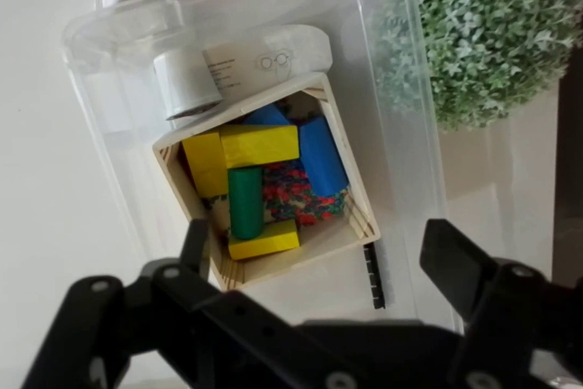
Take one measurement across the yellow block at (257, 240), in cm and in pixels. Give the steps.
Real size: about 6.0 cm
Edges: (228, 247), (296, 232)
Apparent size = sqrt((296 - 228)^2 + (247 - 232)^2) = 70 px
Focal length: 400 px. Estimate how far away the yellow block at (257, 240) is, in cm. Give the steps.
Depth = focal length * real size / apparent size = 400 * 6.0 / 70 = 34.3 cm
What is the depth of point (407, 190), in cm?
36.7
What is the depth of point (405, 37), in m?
0.24
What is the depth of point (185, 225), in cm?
37.4
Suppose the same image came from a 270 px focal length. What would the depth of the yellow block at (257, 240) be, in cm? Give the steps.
Depth = focal length * real size / apparent size = 270 * 6.0 / 70 = 23.1 cm
